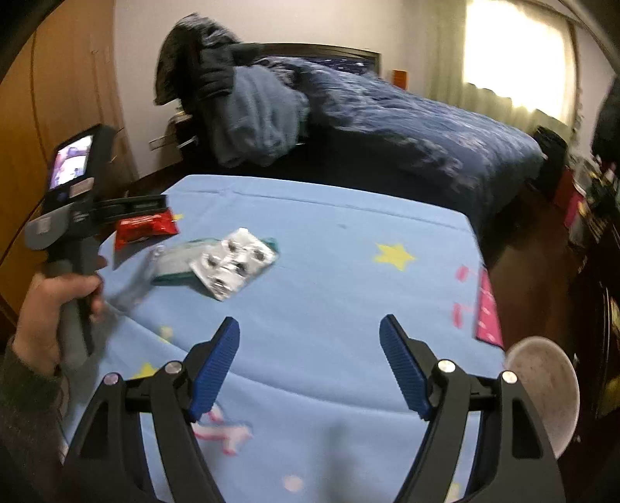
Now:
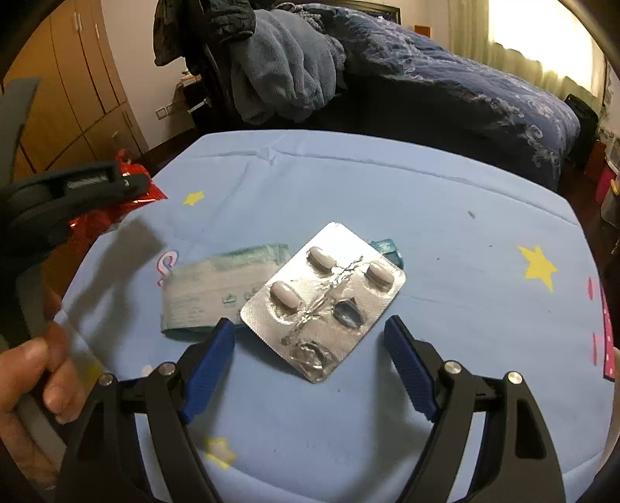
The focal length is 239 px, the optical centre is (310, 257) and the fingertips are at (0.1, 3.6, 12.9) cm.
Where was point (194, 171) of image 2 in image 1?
[178, 200]
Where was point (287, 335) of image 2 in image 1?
[210, 275]
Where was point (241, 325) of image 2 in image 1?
[191, 271]
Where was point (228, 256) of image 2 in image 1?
[191, 242]
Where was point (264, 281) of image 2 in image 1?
[204, 252]
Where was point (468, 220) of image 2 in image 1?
[339, 230]
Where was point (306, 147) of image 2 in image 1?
[250, 189]
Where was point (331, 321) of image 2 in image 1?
[232, 271]
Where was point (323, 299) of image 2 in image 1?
[230, 261]
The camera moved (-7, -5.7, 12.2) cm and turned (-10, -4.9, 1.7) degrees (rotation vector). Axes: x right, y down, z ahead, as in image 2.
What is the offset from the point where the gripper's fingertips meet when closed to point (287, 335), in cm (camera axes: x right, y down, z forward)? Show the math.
In image 1: (210, 275)
Lens distortion: small
Without the rotation = (210, 275) rotated by (10, 4.9, -1.7) degrees = (233, 236)
Parallax in y = 236 - 335 = -99 px
Pixels from centre = 236 - 257 = -21 px
Depth = (focal length × move down - pixels from centre × move ahead) / parallax = (239 × (-5.7) - (-21) × 12.2) / (-99) = (-1362.3 - (-256.2)) / (-99) = -1106.1 / (-99) = 11.2 cm
Right of the camera ≈ -1.1 cm
Down from the camera ≈ 3.8 cm
From the fingertips = (right, down, depth) - fingertips = (-1.1, 3.8, 11.2) - (0.1, 3.6, 12.9) = (-1.2, 0.2, -1.7) cm
Between the fingers? yes
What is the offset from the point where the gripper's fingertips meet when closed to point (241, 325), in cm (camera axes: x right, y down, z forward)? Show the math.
In image 1: (191, 271)
Lens distortion: small
Without the rotation = (191, 271) rotated by (10, 4.9, -1.7) degrees = (215, 233)
Parallax in y = 233 - 325 = -92 px
Pixels from centre = 233 - 257 = -24 px
Depth = (focal length × move down - pixels from centre × move ahead) / parallax = (239 × (-5.7) - (-24) × 12.2) / (-92) = (-1362.3 - (-292.8)) / (-92) = -1069.5 / (-92) = 11.6 cm
Right of the camera ≈ -3.6 cm
Down from the camera ≈ 3.5 cm
From the fingertips = (right, down, depth) - fingertips = (-3.6, 3.5, 11.6) - (0.1, 3.6, 12.9) = (-3.7, -0.1, -1.3) cm
Between the fingers? maybe
